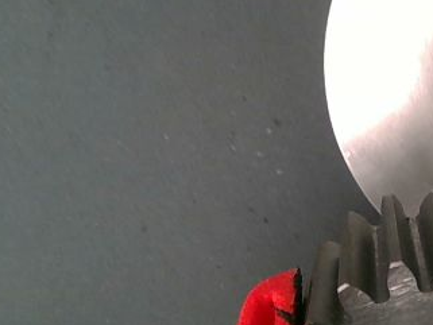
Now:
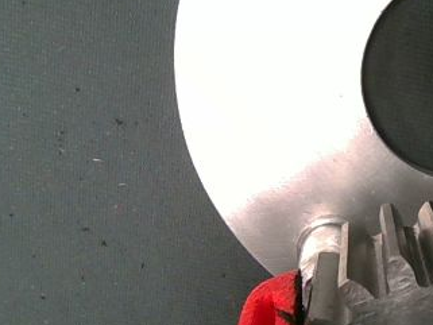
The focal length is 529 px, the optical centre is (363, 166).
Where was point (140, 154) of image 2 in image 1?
[294, 146]
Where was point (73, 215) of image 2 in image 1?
[242, 198]
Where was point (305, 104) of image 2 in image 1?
[427, 98]
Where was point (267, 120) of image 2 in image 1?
[398, 113]
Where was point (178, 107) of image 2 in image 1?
[324, 107]
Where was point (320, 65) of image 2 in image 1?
out of view
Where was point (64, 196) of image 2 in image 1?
[234, 184]
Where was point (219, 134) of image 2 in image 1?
[360, 126]
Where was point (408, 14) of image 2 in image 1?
out of view
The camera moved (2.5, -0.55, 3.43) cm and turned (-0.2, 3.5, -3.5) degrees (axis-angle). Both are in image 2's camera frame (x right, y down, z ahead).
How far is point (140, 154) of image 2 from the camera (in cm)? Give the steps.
Match in image 1: (294, 146)
Lens distortion: small
Corrected for the turn = (294, 146) rotated by (0.2, -3.5, 3.5) degrees = (262, 139)
Parallax in x = 262 - 140 = 122 px
Pixels from centre = 262 - 363 = -101 px
Depth = (focal length · move right - pixels from centre · move ahead) / parallax = (529 · 2.5 - (-101) · 3.43) / 122 = (1322.5 - (-346.43)) / 122 = 1668.93 / 122 = 13.7 cm
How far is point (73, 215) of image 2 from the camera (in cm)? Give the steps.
Match in image 1: (242, 198)
Lens distortion: small
Corrected for the turn = (242, 198) rotated by (0.2, -3.5, 3.5) degrees = (206, 188)
Parallax in x = 206 - 73 = 133 px
Pixels from centre = 206 - 363 = -157 px
Depth = (focal length · move right - pixels from centre · move ahead) / parallax = (529 · 2.5 - (-157) · 3.43) / 133 = (1322.5 - (-538.51)) / 133 = 1861.01 / 133 = 14.0 cm
